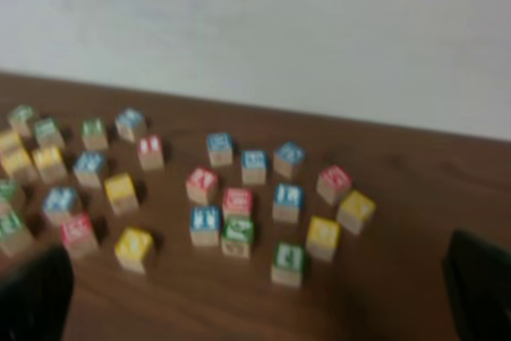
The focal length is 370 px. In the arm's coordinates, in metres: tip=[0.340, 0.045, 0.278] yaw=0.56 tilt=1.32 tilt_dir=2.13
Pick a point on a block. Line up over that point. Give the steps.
Block: at (323, 233)
Spot straight below the gripper: below the image
Gap right in the image ≈ 0.081 m
Gap up in the image ≈ 0.193 m
Image right, in the arm's axes = (cos(yaw), sin(yaw)) = (cos(0.56), sin(0.56)) = (0.847, 0.531)
Image up, in the arm's axes = (-sin(yaw), cos(yaw)) = (-0.531, 0.847)
Move = gap right × image right + gap up × image up = 0.081 × (0.847, 0.531) + 0.193 × (-0.531, 0.847) = (-0.034, 0.206) m
Goal = tip + move = (0.340, 0.045) + (-0.034, 0.206) = (0.306, 0.251) m
Distance to move = √((-0.034)² + 0.206²) = 0.209 m
Lined up before moving (within 0.02 m)? 0.209 ≥ 0.02, so no
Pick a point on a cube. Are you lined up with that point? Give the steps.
Cube: at (134, 246)
Spot straight below the gripper: below the image
Gap right in the image ≈ -0.119 m
Gap up in the image ≈ 0.173 m
Image right, in the arm's axes = (cos(yaw), sin(yaw)) = (cos(0.56), sin(0.56)) = (0.847, 0.531)
Image up, in the arm's axes = (-sin(yaw), cos(yaw)) = (-0.531, 0.847)
Move = gap right × image right + gap up × image up = -0.119 × (0.847, 0.531) + 0.173 × (-0.531, 0.847) = (-0.193, 0.083) m
Goal = tip + move = (0.340, 0.045) + (-0.193, 0.083) = (0.147, 0.128) m
Distance to move = √((-0.193)² + 0.083²) = 0.210 m
Lined up (within 0.02 m)? 0.210 ≥ 0.02, so no
